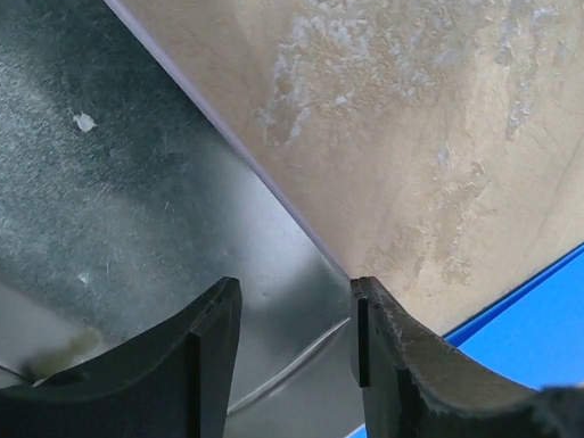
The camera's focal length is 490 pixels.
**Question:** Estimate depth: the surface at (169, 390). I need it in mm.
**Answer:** Its depth is about 76 mm.

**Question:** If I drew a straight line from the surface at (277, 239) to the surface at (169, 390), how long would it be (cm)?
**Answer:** That's roughly 11.8 cm.

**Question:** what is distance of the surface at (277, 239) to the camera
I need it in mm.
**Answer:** 192 mm or so.

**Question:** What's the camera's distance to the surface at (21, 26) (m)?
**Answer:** Close to 0.127 m.

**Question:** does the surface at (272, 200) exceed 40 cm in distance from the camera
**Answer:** no

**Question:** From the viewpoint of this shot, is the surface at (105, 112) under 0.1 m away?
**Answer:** no

